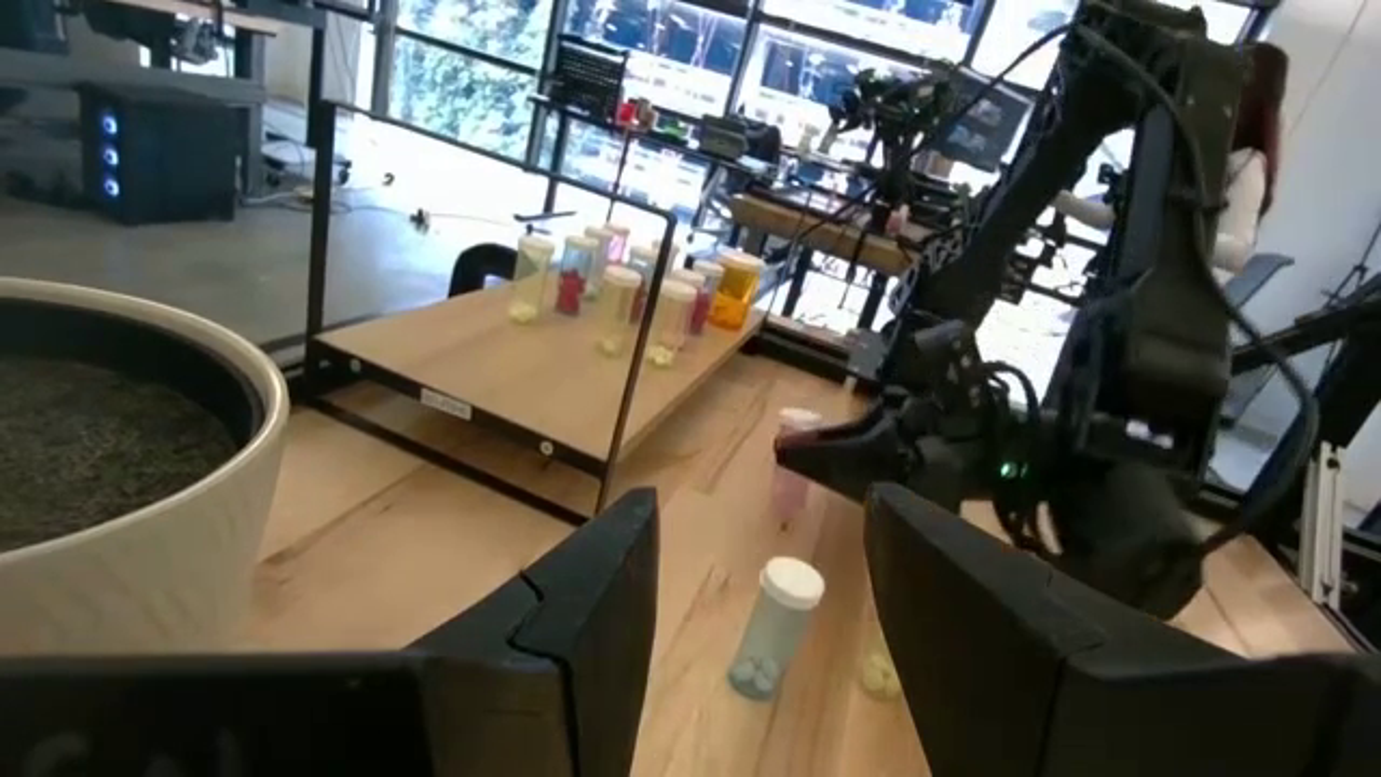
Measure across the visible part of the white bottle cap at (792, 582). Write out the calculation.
Real span ≈ 2.7 cm
Edge pixels: (763, 568), (821, 597)
Apparent span = √((821 − 763)² + (597 − 568)²) = 65 px
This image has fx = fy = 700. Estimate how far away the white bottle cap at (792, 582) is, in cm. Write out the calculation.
Depth = focal length × real span ÷ apparent span = 700 × 2.7 ÷ 65 = 29.1 cm
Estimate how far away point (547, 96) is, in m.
3.537
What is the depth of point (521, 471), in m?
0.427
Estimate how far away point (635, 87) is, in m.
3.533
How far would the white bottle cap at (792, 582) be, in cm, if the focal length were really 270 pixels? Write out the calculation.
Depth = focal length × real span ÷ apparent span = 270 × 2.7 ÷ 65 = 11.2 cm
